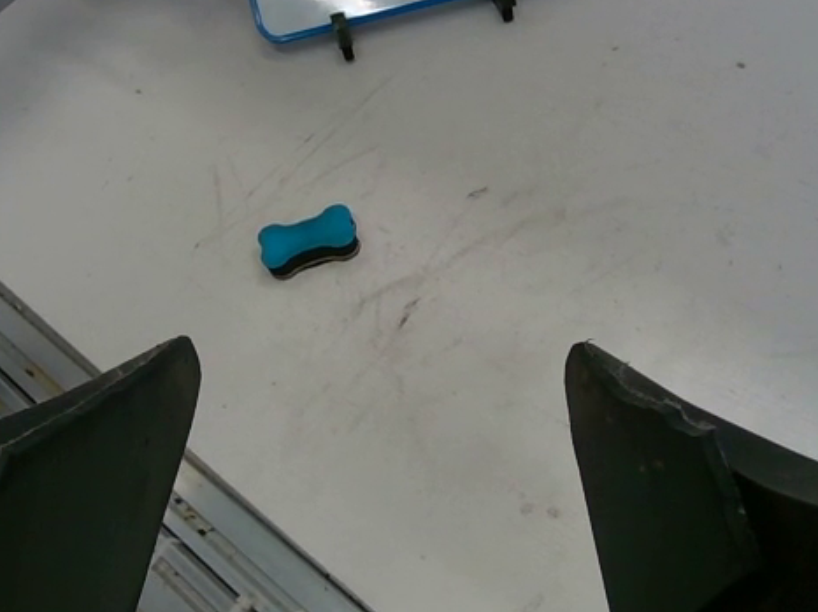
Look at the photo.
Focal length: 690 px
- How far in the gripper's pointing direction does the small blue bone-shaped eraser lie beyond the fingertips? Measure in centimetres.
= 25.9
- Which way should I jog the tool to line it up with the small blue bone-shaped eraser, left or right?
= left
